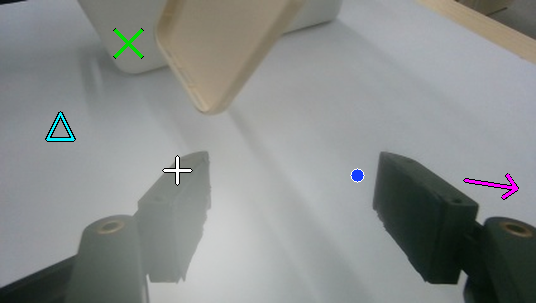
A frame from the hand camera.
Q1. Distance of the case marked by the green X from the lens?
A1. 24.8 cm from the camera.

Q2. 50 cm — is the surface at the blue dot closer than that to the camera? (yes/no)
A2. yes

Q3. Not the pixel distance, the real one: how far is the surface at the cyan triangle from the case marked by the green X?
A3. Looks like 9.4 cm.

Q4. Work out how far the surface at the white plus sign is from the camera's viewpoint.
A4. Close to 8.5 cm.

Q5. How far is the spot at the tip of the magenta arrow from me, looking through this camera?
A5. Around 20.0 cm.

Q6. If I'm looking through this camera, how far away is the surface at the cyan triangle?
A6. 23.7 cm from the camera.

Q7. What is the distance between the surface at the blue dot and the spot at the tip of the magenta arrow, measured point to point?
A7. I'd say 11.5 cm.

